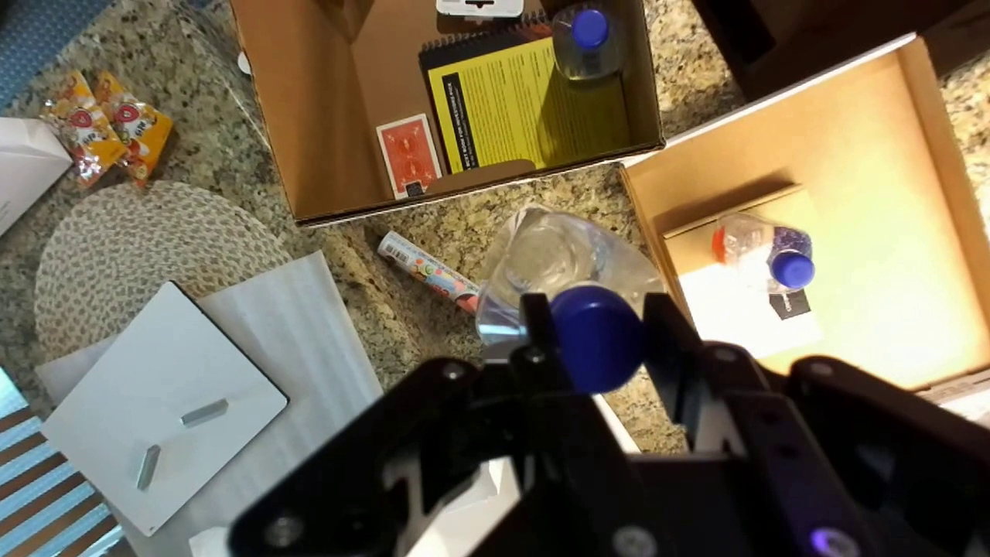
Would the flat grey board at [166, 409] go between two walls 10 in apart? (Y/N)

Y

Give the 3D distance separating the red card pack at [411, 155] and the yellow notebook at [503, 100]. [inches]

They're about 5.3 in apart.

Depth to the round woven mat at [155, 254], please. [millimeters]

663 mm, roughly.

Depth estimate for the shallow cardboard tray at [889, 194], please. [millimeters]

That's 644 mm.

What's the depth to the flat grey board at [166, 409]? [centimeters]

Maybe 69.4 cm.

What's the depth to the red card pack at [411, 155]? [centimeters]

Estimated at 69.5 cm.

